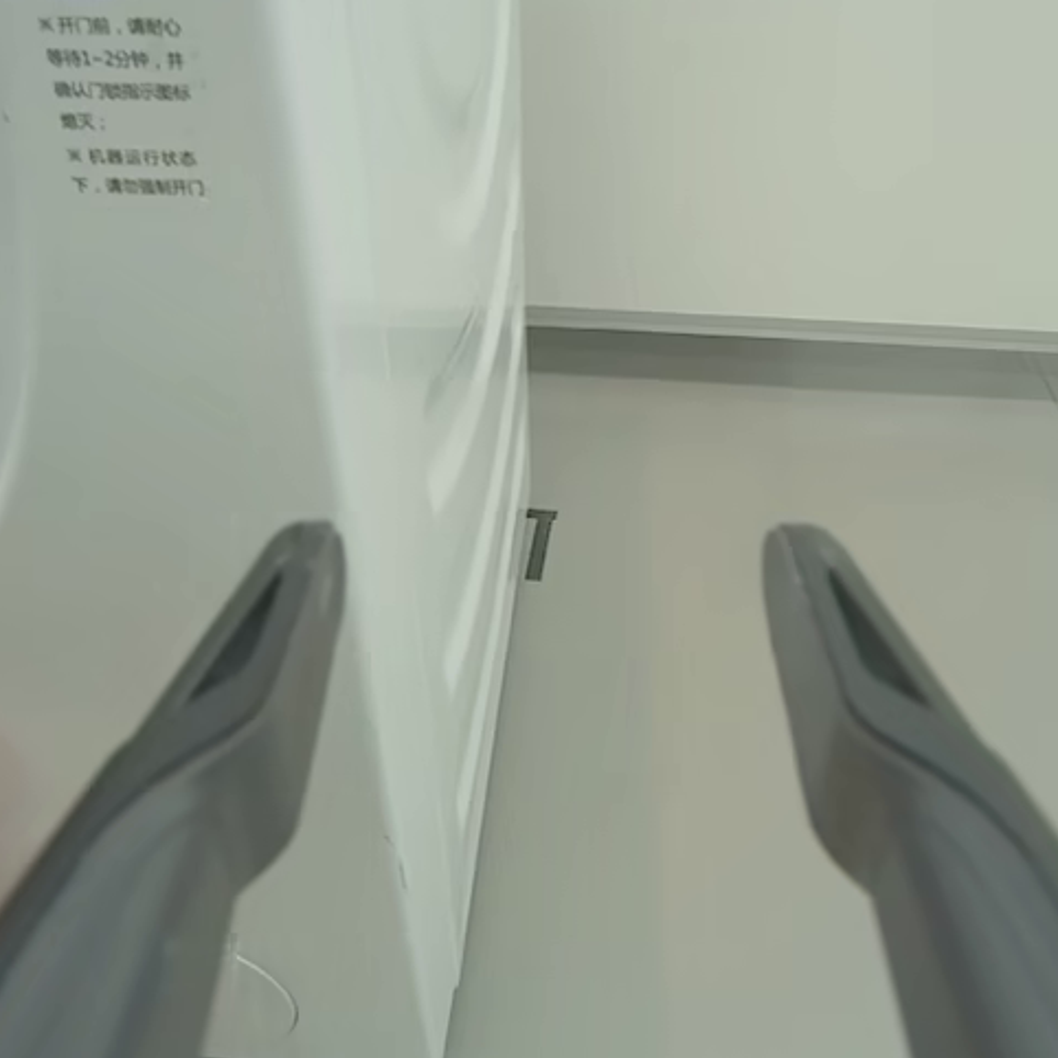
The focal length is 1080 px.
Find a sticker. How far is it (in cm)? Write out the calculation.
Position in the image: (126, 82)
Opposite edges: (52, 95), (199, 67)
Apparent size = √((199 − 52)² + (95 − 67)²) = 150 px
Actual size ≈ 3.1 cm
Depth = focal length × actual size ÷ apparent size = 1080 × 3.1 ÷ 150 = 22.3 cm
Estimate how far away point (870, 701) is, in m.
0.094
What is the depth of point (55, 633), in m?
0.311
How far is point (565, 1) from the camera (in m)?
0.763
